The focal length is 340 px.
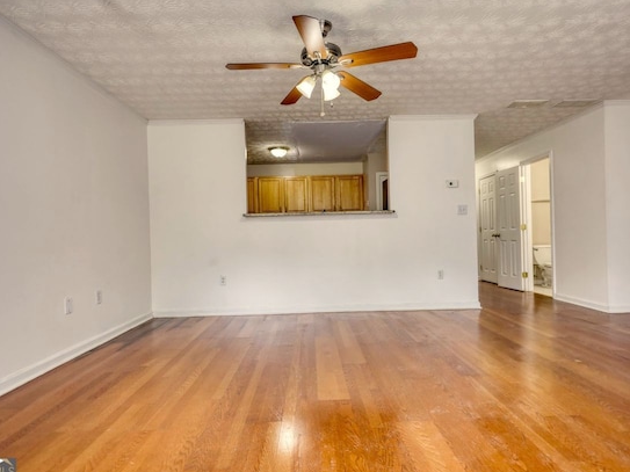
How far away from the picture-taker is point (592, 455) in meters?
1.35

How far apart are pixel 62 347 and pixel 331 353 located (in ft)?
6.69

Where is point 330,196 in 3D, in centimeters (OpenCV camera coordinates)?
(30, -79, 686)

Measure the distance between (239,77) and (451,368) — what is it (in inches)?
113

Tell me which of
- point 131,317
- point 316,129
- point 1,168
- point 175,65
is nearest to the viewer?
point 1,168

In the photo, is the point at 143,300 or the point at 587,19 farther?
the point at 143,300

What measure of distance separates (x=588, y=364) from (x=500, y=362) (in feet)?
1.81

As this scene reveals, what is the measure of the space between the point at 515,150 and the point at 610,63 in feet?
8.87

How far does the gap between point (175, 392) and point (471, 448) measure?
1581 mm

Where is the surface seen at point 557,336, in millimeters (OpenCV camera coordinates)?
(2082, 865, 2958)

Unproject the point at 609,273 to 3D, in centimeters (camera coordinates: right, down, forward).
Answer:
(332, 42, 388)

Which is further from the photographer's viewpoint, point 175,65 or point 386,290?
point 386,290

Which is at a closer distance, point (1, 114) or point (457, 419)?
point (457, 419)

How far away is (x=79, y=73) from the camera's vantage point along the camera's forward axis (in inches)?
114

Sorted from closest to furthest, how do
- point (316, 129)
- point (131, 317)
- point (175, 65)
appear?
point (175, 65)
point (131, 317)
point (316, 129)

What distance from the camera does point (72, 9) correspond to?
213 cm

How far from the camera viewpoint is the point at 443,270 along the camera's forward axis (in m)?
4.23

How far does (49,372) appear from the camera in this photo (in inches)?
94.4

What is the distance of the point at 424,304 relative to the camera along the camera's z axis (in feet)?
13.8

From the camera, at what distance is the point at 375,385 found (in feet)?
6.70

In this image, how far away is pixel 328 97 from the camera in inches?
97.8

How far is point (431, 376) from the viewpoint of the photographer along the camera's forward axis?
217 centimetres

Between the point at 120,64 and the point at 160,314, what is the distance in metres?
2.73
